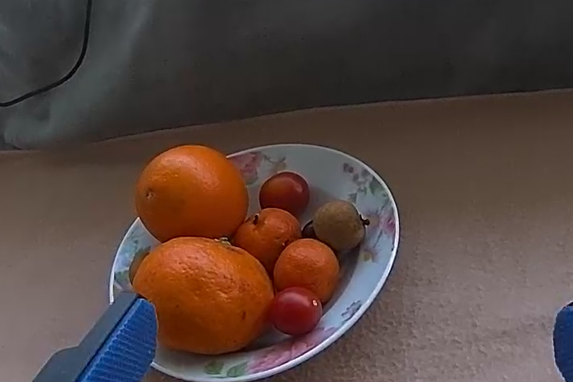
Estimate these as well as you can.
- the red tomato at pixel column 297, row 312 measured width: 2.4 cm
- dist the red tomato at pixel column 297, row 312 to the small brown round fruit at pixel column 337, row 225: 5.6 cm
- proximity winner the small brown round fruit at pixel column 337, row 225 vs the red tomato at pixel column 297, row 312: the red tomato
